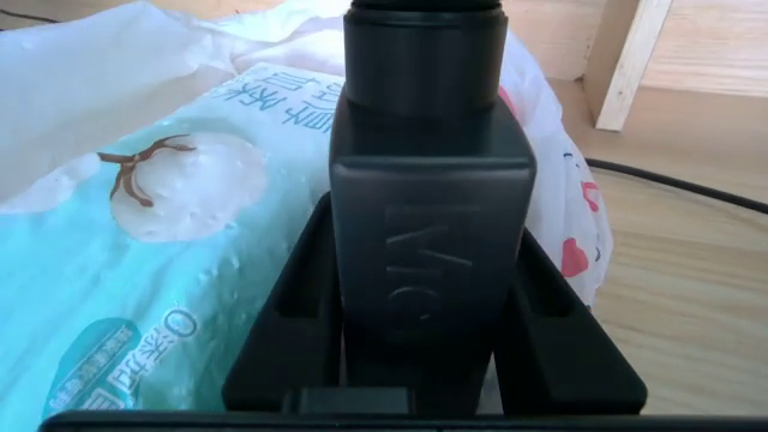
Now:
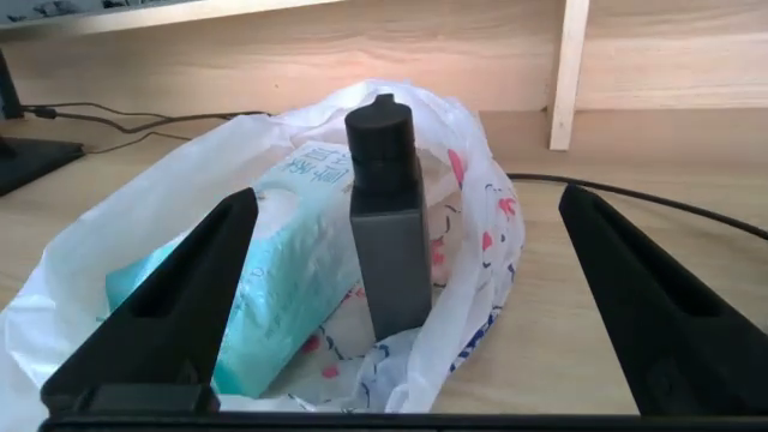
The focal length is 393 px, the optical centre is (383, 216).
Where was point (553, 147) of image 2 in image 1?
[602, 124]
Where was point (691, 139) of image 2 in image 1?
out of view
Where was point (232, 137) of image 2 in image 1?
[121, 33]
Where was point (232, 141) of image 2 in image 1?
[119, 38]
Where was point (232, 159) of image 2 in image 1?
[113, 67]
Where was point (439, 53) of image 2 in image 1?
out of view
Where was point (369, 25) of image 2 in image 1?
out of view
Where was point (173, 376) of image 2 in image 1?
on the gripper
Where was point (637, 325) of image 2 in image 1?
on the gripper
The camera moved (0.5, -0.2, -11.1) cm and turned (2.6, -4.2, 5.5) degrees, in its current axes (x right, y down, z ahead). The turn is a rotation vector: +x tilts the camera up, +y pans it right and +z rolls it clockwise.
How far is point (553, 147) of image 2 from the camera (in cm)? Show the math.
In image 1: (602, 124)
Lens distortion: small
Without the rotation = (602, 124) rotated by (-2.6, 4.2, -5.5) degrees = (629, 116)
Disparity in x = 629 - 553 = 76 px
Pixels from centre = 629 - 383 = 246 px
Depth = (focal length × move right - pixels from centre × move ahead) / disparity = (393 × 0.5 - 246 × (-11.1)) / 76 = (196.5 - (-2730.6)) / 76 = 2927.1 / 76 = 38.5 cm
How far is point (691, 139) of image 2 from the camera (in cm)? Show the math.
In image 1: out of view, so can't triangulate
Depth ≈ 36.9 cm
